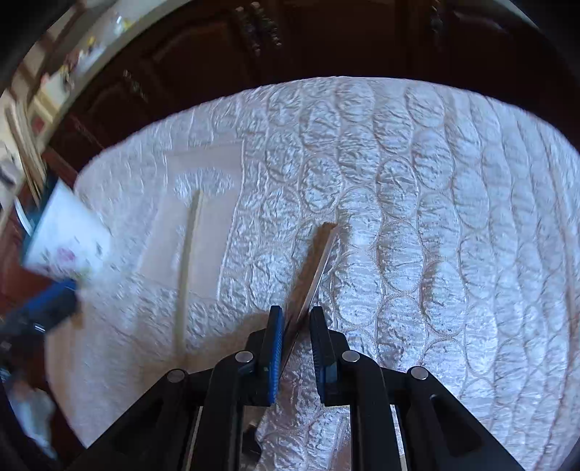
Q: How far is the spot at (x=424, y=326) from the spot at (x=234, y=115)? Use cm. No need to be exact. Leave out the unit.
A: 23
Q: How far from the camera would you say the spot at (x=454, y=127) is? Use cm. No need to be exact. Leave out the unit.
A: 12
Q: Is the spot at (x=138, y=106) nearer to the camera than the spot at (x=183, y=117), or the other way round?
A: spot at (x=183, y=117)
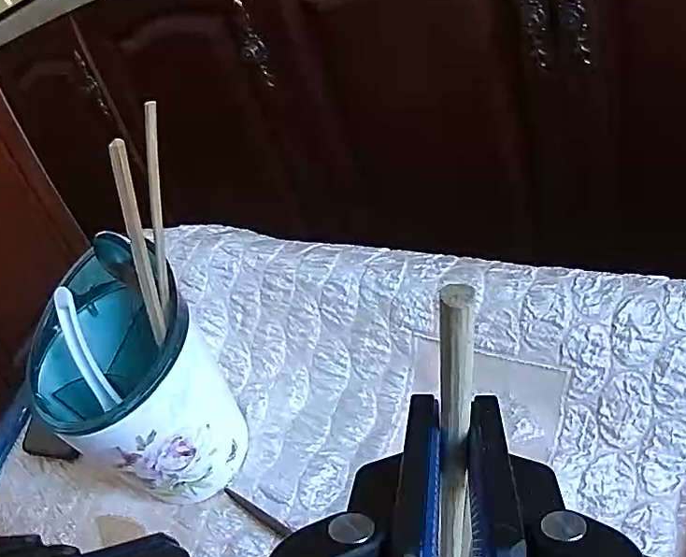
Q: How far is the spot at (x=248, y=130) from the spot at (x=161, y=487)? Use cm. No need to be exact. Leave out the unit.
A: 68
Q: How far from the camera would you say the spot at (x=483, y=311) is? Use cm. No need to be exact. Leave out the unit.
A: 34
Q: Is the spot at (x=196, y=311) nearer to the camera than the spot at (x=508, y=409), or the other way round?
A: spot at (x=508, y=409)
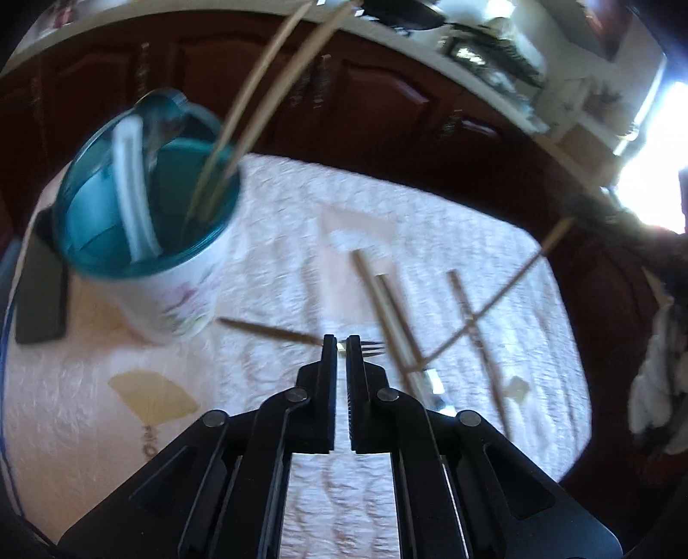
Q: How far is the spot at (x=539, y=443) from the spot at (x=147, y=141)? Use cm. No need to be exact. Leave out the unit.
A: 51
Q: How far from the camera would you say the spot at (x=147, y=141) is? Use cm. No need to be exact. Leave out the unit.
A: 12
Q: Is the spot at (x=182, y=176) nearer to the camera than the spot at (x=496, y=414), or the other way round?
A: spot at (x=182, y=176)
